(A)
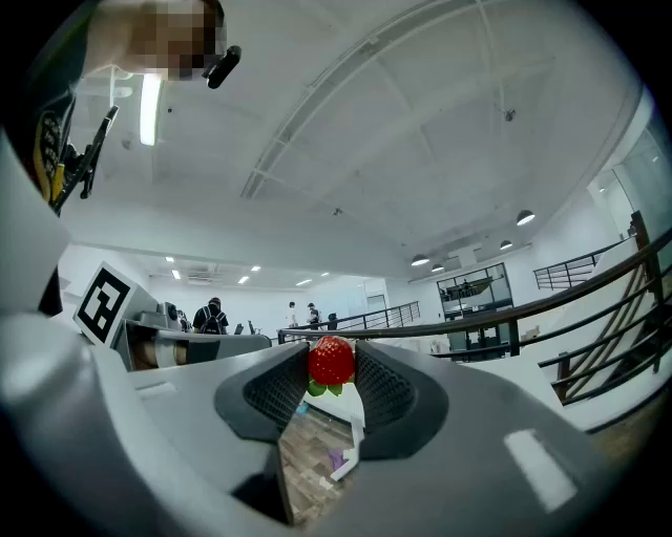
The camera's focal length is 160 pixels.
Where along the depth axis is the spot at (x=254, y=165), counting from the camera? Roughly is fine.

7 feet.

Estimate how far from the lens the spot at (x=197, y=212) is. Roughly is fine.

7 feet.

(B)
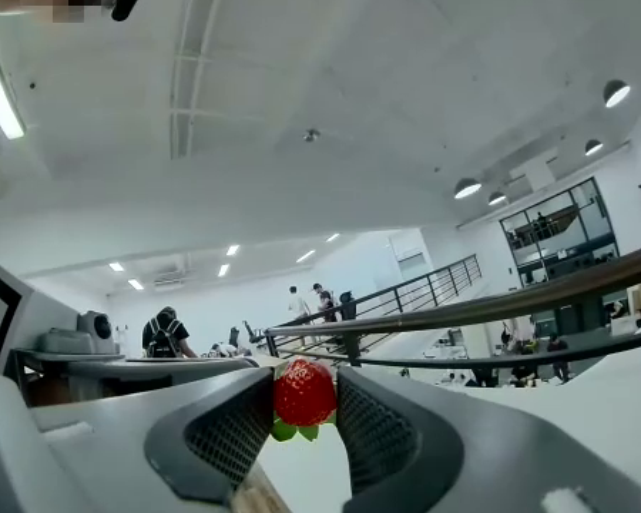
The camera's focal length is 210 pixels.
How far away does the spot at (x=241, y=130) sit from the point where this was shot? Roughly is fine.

8 feet.

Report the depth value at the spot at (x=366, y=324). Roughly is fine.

4 feet.

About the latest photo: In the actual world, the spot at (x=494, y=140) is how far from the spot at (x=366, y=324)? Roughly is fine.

19 feet.

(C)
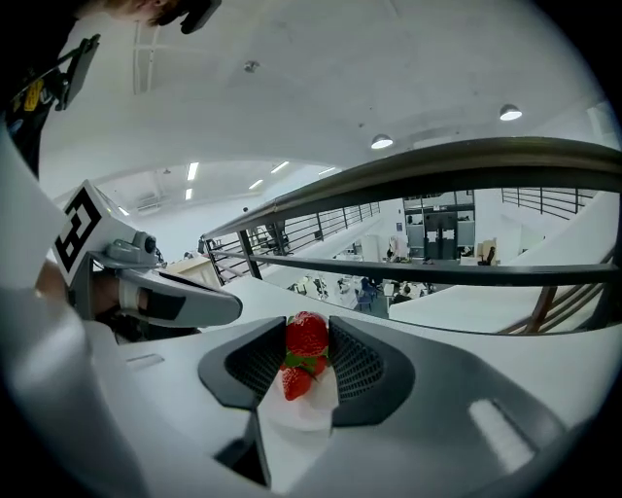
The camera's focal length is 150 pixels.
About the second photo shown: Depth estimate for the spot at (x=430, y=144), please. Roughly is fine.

13 feet.

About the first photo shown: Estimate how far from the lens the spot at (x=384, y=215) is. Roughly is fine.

14 feet.

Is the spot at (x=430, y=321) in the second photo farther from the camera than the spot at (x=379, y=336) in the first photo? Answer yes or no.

No.

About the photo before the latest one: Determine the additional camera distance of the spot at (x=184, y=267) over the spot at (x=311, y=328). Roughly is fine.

16 feet.

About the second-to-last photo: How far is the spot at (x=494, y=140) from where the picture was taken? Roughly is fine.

13 feet.

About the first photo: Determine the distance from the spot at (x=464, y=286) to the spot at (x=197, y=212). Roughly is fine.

33 feet.

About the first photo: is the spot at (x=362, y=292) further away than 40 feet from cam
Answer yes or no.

No.

